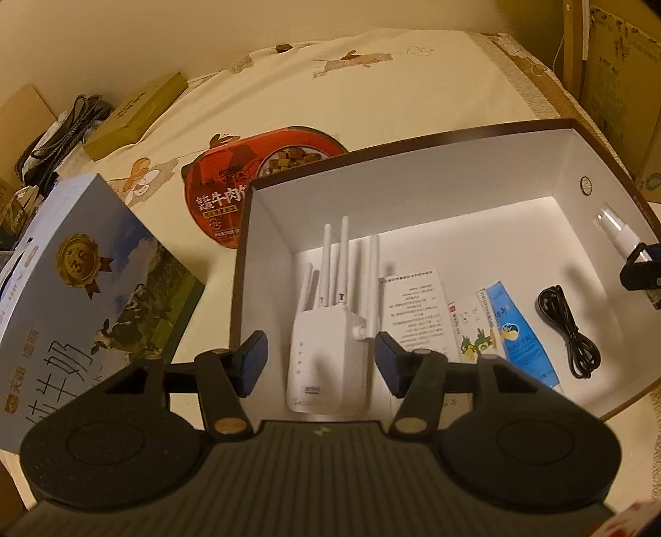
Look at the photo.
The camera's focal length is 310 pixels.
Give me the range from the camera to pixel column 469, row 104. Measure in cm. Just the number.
43.7
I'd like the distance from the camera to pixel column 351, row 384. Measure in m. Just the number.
0.217
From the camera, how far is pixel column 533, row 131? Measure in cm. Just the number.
22.1
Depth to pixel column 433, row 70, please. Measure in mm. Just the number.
526
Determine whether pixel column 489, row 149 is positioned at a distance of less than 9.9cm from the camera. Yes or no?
no
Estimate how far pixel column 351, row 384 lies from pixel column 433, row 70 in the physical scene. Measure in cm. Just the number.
62.4
